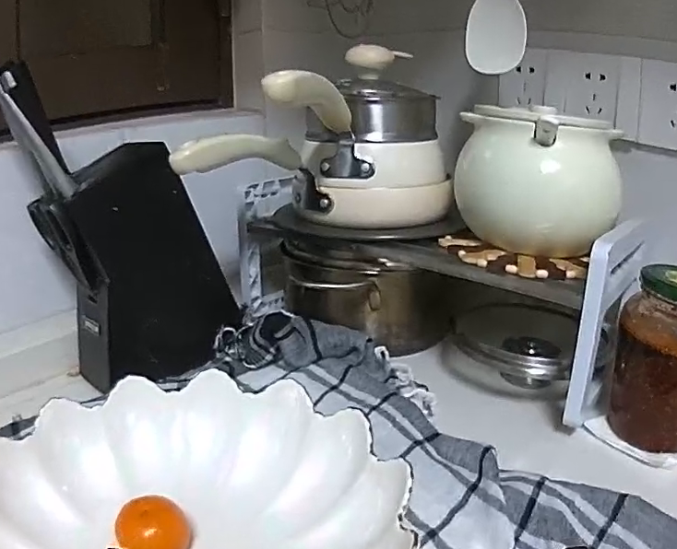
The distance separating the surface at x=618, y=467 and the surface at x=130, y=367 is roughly 44.4 centimeters.
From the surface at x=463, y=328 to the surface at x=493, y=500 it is 21.5 centimeters.
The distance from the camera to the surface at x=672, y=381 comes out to 39.2 centimeters.
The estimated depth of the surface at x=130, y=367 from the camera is 51.0 centimeters.
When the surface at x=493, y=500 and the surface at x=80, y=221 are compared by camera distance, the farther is the surface at x=80, y=221.
